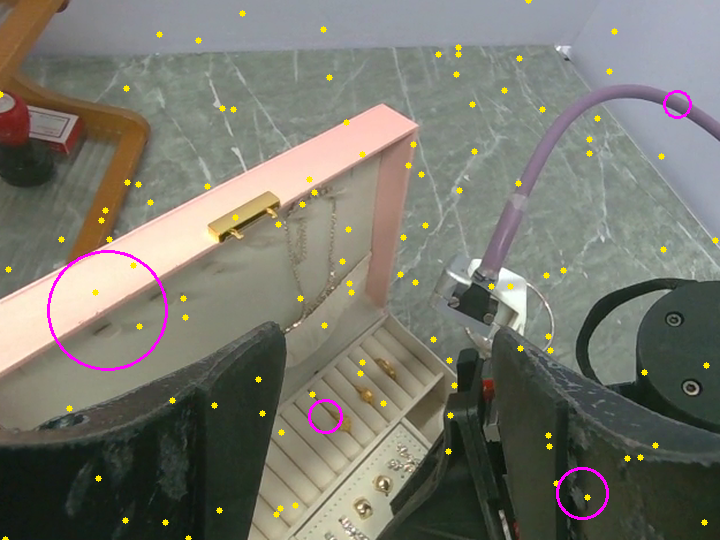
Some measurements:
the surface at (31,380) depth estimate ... 198 mm.
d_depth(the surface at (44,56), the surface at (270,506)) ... 252 mm.
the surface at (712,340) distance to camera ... 165 mm.
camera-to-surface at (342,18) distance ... 669 mm.
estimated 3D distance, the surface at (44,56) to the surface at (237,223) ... 508 mm.
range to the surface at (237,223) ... 208 mm.
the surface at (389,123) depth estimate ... 267 mm.
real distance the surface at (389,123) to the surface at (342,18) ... 478 mm.
